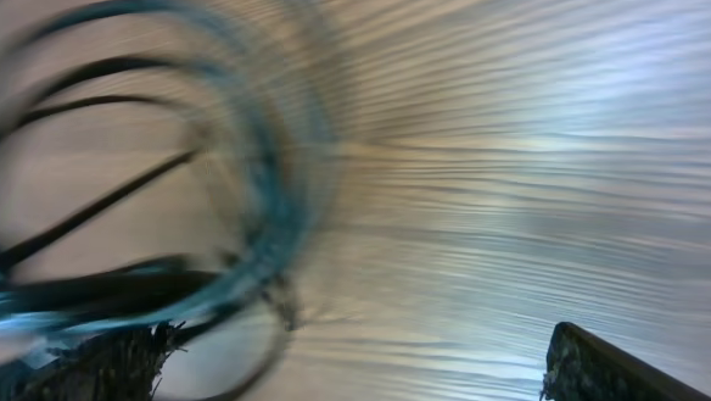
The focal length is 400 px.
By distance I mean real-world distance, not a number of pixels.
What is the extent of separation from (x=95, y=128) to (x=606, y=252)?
644 millimetres

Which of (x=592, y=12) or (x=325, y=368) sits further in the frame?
(x=325, y=368)

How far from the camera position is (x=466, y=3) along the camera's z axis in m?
0.282

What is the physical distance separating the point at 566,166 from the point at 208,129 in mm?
361

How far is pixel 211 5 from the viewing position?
0.419m

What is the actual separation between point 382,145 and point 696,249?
21.9 cm

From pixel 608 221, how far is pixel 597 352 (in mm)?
210

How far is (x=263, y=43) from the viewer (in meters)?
0.387

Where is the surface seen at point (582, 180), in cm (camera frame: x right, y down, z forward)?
(15.0, -1.3, 25.7)

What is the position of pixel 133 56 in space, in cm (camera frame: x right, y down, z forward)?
(-28.6, -18.5, 50.4)

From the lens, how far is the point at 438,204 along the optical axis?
1.022 ft

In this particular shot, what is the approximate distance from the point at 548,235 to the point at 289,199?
23.4cm

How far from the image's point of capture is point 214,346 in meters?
0.482

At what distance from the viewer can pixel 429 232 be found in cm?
31.8

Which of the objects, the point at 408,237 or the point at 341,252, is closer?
the point at 408,237

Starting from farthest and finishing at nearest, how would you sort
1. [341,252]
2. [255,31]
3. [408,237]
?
[255,31] → [341,252] → [408,237]

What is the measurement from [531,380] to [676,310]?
10.7cm

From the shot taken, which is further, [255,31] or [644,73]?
[255,31]

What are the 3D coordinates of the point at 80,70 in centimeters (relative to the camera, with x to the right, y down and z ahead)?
(-40.4, -19.2, 57.7)

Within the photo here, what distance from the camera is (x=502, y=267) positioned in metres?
0.291

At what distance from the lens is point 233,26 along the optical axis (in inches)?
15.97

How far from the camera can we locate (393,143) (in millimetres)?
325

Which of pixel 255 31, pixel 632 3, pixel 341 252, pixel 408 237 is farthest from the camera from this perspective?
pixel 255 31
